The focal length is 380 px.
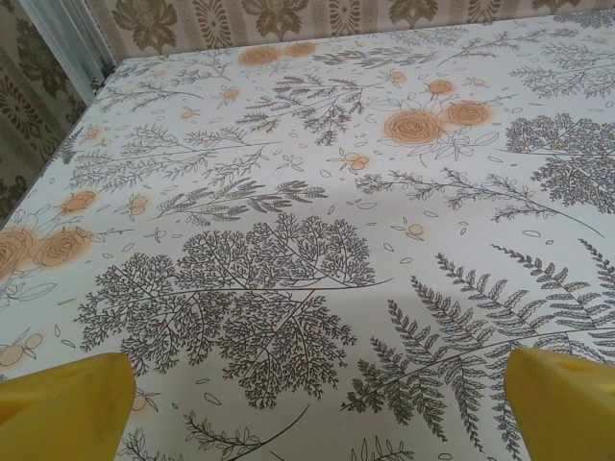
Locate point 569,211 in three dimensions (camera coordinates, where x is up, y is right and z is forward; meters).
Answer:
(0.010, 0.139, 0.200)

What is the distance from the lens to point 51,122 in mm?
382

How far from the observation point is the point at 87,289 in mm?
205

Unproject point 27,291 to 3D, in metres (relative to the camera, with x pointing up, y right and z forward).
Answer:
(-0.034, -0.160, 0.209)

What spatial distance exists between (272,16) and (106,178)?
0.801ft

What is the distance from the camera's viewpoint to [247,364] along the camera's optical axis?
16.7 cm

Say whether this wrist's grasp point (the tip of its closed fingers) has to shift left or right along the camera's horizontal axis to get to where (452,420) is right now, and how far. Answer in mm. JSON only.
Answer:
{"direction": "right", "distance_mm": 53}

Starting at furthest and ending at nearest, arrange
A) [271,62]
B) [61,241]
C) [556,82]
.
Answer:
[271,62]
[556,82]
[61,241]

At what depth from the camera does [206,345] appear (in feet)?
0.575

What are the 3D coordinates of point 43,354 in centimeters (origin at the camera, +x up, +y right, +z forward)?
(-6.1, -13.2, 18.3)

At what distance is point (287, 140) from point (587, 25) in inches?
11.36

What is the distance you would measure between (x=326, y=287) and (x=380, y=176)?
8.6cm

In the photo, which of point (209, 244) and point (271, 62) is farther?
point (271, 62)

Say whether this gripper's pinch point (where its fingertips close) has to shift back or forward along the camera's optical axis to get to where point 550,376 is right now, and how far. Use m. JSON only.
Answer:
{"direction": "back", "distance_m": 0.018}

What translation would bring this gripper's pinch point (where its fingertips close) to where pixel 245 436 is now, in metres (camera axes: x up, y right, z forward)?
(-0.048, -0.028, 0.055)

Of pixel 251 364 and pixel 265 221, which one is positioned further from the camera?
pixel 265 221

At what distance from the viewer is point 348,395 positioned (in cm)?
15.4

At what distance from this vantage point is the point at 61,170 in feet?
0.916

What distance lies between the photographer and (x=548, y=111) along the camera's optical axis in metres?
0.256

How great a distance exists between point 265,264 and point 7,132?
0.301 metres

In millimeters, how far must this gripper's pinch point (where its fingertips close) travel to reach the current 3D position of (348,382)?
72

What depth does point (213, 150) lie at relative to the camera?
0.272 meters

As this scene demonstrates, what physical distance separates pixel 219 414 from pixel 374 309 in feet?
0.268

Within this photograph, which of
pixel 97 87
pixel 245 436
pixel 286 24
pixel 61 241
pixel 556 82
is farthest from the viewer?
pixel 97 87

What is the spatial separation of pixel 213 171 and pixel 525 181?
7.73 inches

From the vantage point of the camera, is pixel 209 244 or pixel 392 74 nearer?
pixel 209 244

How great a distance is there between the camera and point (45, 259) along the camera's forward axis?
224 millimetres
